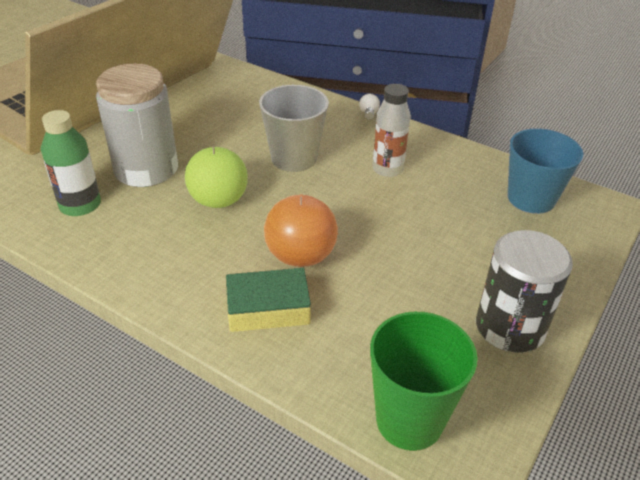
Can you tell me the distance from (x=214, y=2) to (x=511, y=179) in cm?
50.2

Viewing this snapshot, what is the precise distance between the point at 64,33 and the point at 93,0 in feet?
7.46

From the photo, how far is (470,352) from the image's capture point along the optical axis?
1.873ft

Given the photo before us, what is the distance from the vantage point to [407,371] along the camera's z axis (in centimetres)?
63.6

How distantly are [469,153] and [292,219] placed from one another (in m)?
0.35

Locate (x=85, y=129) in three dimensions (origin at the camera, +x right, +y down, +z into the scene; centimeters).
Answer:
(-34.3, -16.1, 98.6)

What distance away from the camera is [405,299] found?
74.9 cm

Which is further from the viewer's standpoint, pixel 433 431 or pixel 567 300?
pixel 567 300

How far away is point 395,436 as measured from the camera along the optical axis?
59.9 cm

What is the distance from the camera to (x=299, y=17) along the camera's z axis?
173.2cm

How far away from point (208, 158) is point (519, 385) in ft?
1.44

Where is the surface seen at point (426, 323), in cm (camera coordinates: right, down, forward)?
(9.5, 7.4, 60.1)

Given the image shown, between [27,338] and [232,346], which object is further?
[27,338]

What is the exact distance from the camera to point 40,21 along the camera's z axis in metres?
1.25

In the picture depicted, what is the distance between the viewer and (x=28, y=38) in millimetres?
756

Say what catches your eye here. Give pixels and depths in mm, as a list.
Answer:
- cup [536,180]: 821 mm
- jar [137,124]: 818 mm

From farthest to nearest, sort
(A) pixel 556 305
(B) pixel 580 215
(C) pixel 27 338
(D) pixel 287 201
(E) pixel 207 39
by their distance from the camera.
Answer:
(C) pixel 27 338
(E) pixel 207 39
(B) pixel 580 215
(D) pixel 287 201
(A) pixel 556 305

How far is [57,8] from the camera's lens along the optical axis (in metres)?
1.29
